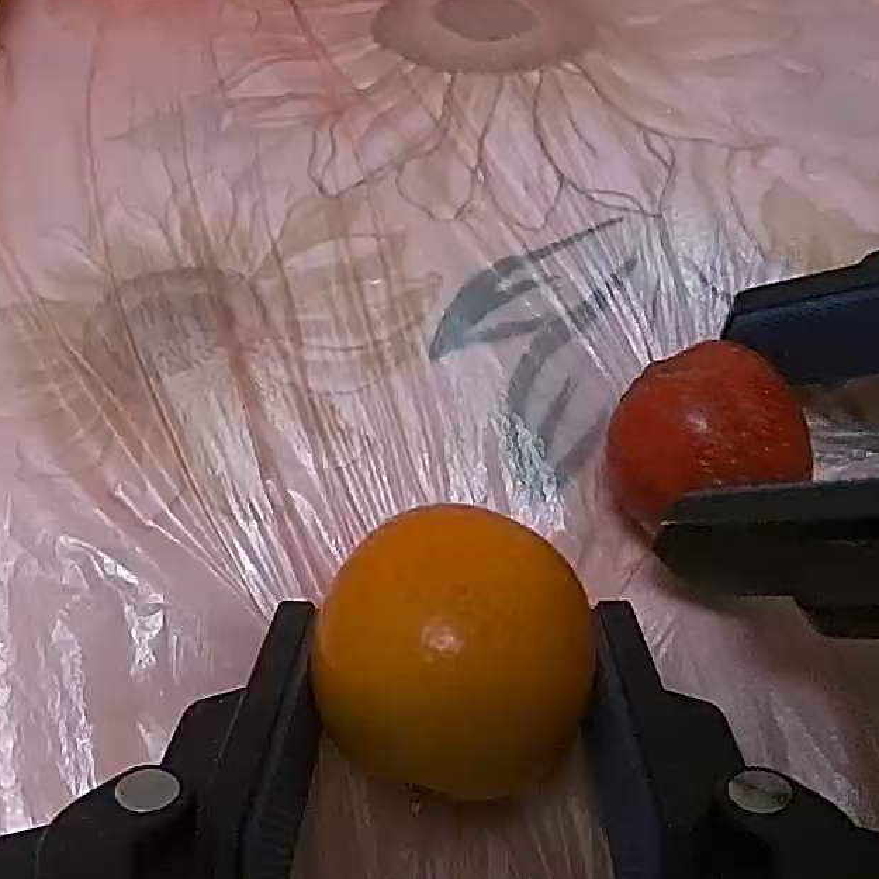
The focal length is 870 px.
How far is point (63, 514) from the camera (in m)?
0.127
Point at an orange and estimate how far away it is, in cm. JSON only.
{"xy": [453, 653], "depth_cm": 9.4}
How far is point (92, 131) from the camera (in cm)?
17.6
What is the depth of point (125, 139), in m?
0.173
